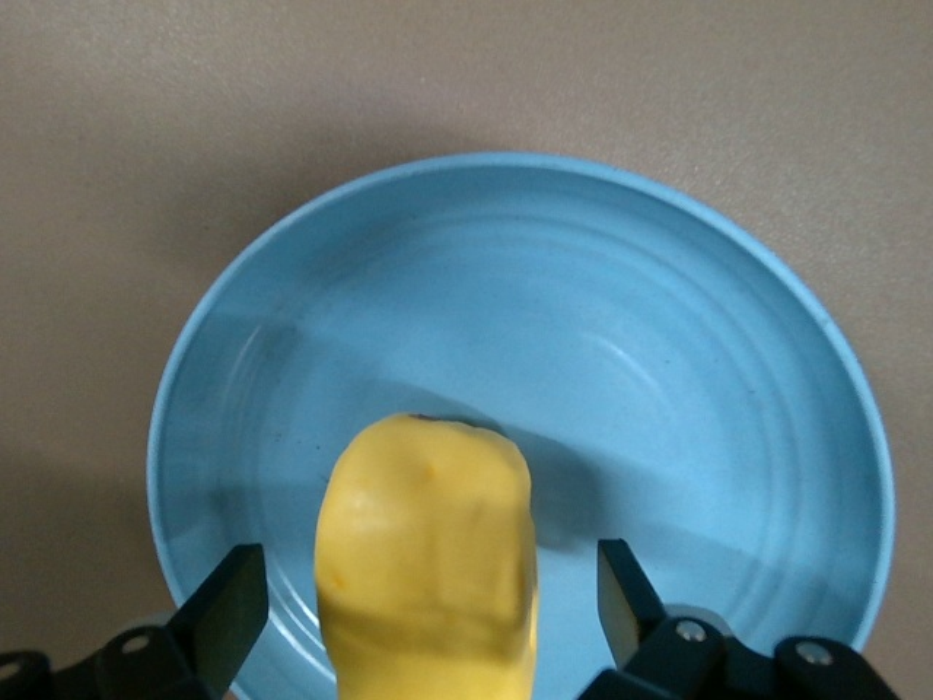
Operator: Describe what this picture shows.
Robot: A smooth yellow object is over a round blue dish on a brownish surface, with two black gripper jaws reaching in from the bottom corners.
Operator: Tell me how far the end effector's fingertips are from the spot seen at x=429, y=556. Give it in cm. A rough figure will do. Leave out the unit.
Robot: 4
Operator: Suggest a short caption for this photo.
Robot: Yellow object over a blue dish
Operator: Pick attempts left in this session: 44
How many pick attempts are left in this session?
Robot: 44 pick attempts
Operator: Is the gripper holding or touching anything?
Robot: Its open jaws are on either side of a yellow object, with no visible contact between them.
